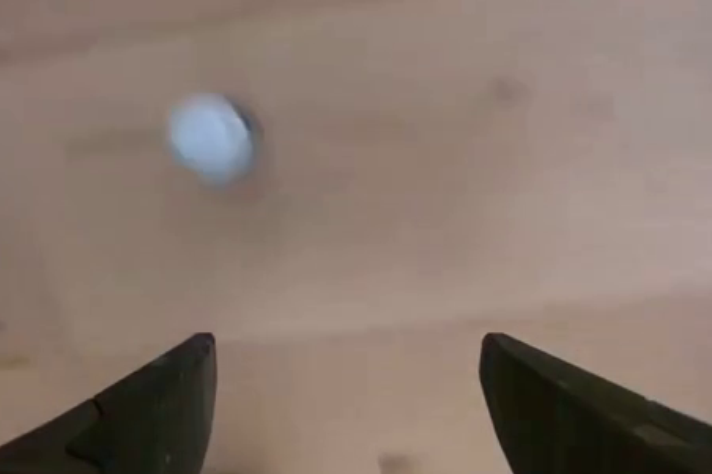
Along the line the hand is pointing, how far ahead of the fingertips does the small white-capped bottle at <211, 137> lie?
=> 0.02 metres
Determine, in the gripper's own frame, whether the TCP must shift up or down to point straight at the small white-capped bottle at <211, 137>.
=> up
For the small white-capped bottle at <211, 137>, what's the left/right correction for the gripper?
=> left 0.03 metres
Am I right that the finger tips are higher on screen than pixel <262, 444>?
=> yes
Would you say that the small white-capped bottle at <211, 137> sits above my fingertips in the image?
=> yes
